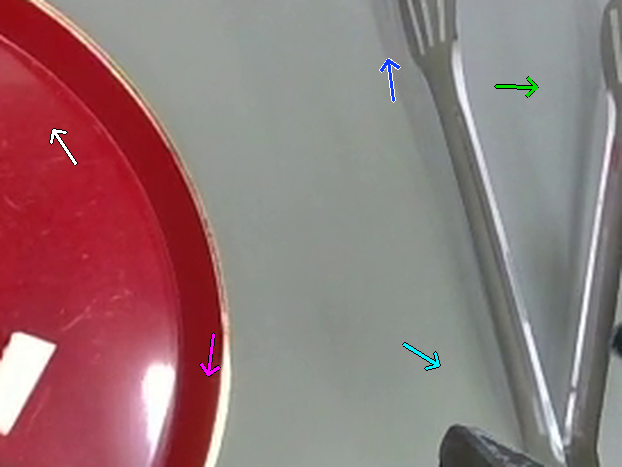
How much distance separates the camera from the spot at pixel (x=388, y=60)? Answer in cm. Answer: 45.3 cm
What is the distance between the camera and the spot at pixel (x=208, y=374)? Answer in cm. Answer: 34.7 cm
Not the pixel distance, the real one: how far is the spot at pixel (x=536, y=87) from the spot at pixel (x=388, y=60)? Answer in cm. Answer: 9.0 cm
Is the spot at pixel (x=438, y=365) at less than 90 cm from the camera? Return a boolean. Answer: True
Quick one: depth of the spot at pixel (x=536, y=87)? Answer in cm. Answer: 49.5 cm
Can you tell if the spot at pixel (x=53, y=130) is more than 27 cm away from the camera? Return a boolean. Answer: True
